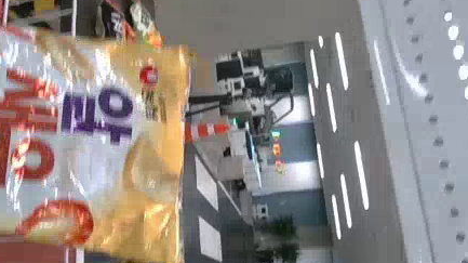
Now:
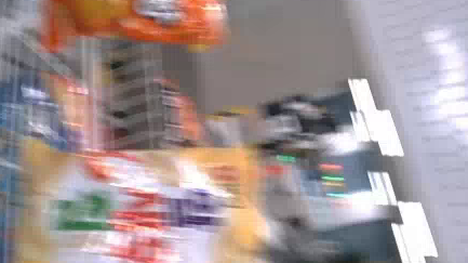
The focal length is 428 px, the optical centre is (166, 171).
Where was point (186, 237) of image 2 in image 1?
[86, 147]
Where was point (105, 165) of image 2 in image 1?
out of view
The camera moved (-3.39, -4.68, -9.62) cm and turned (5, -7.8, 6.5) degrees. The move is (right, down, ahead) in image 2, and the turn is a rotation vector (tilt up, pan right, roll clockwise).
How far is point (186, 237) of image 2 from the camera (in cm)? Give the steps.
Match in image 1: (86, 147)
Lens distortion: small
Corrected for the turn = (86, 147) rotated by (-5, 7.8, -6.5) degrees = (145, 190)
Disparity in y = 190 − 237 = -47 px
Pixels from centre = 190 − 171 = 19 px
Depth = (focal length × move down − pixels from centre × move ahead) ÷ disparity = (428 × (-4.68) − 19 × (-9.62)) ÷ (-47) = (-2003.04 − (-182.78)) ÷ (-47) = -1820.26 ÷ (-47) = 38.7 cm
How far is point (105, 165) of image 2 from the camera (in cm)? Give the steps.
Match in image 1: out of view, so can't triangulate
Depth ≈ 40.7 cm
